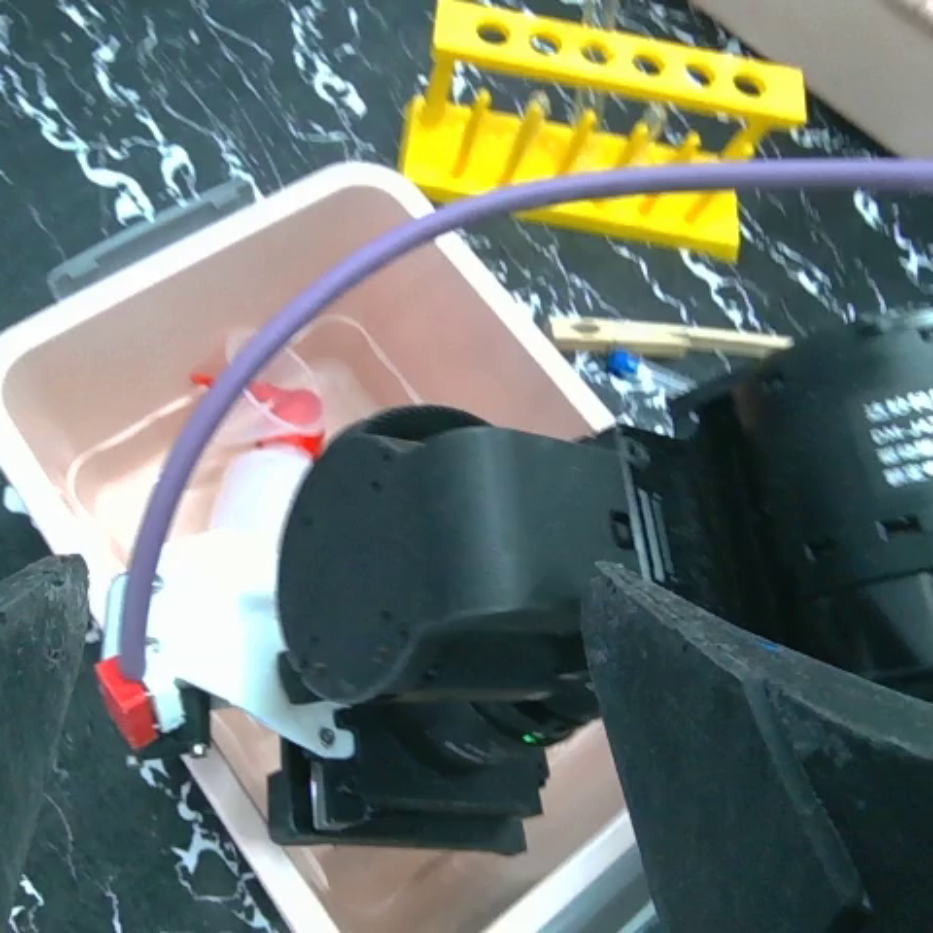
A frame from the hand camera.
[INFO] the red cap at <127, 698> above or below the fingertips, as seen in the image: Below.
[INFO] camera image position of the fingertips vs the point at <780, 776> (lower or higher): Higher.
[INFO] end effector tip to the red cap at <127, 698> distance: 0.106 meters.
